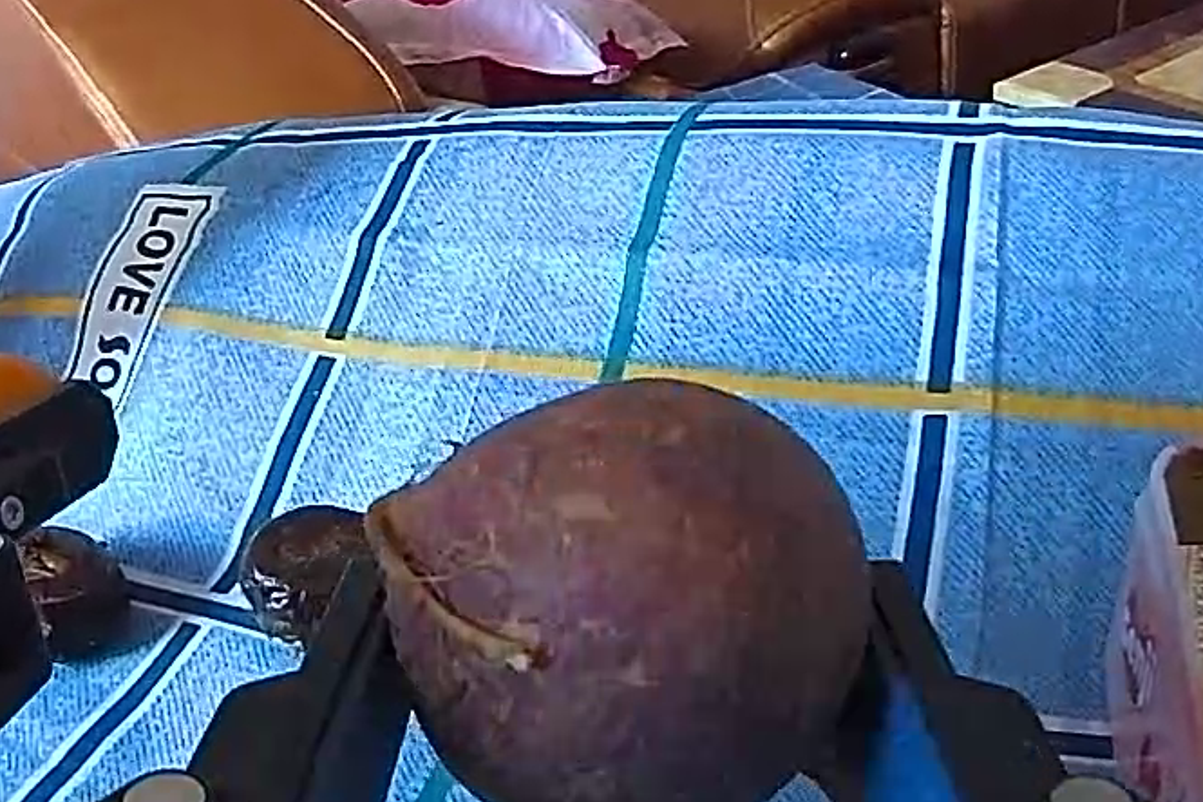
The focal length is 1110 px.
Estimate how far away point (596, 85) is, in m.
1.323
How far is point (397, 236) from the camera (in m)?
0.307
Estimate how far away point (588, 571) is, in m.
0.091
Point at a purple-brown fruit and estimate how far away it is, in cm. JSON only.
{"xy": [628, 607], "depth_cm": 8.9}
